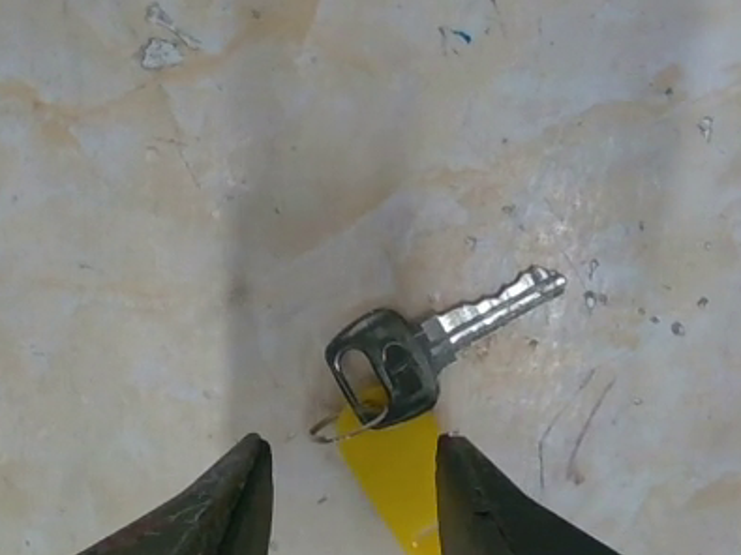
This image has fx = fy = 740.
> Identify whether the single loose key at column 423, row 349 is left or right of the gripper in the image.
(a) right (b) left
a
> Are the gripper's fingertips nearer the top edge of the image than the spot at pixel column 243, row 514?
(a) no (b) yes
b
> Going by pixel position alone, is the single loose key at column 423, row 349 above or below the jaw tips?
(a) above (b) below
a
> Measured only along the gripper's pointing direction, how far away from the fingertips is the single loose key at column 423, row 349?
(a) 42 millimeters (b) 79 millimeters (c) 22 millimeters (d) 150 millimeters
c
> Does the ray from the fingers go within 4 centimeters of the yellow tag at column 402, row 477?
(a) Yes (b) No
a
